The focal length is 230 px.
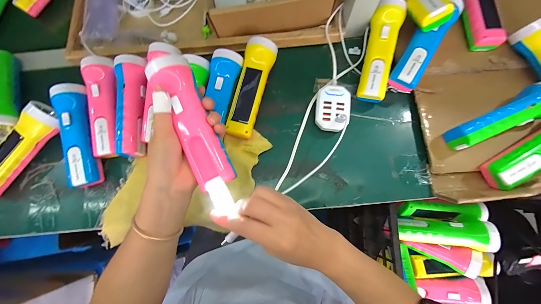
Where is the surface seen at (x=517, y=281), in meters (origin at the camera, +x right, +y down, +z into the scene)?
(0.477, 0.251, 0.441)

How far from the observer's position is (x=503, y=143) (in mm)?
358

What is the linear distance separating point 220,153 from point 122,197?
0.226 metres

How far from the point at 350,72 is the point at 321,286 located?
38.2 cm

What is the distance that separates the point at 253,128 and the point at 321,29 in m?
0.221

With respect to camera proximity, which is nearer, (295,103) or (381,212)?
(295,103)

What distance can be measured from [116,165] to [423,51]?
526 mm

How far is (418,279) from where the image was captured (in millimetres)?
447

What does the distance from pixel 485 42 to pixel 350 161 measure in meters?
0.289

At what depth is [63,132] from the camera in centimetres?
35.7

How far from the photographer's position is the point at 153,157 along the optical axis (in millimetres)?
253

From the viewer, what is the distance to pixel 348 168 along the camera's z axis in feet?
1.214

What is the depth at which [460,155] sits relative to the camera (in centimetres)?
35.0

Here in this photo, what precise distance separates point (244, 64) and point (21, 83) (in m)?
0.413

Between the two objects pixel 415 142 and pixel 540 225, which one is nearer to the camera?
pixel 415 142

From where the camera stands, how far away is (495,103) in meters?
0.344

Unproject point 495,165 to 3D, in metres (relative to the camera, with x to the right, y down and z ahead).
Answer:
(0.323, 0.020, 0.327)

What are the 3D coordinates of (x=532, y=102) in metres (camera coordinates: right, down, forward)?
(0.370, -0.069, 0.322)

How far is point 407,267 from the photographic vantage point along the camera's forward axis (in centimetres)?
43.4

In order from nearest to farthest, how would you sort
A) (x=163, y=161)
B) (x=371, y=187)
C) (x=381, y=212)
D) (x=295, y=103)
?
(x=163, y=161) → (x=371, y=187) → (x=295, y=103) → (x=381, y=212)

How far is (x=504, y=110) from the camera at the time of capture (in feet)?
1.066

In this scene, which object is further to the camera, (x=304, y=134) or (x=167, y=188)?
(x=304, y=134)

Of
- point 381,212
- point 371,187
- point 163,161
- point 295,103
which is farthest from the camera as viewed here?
point 381,212
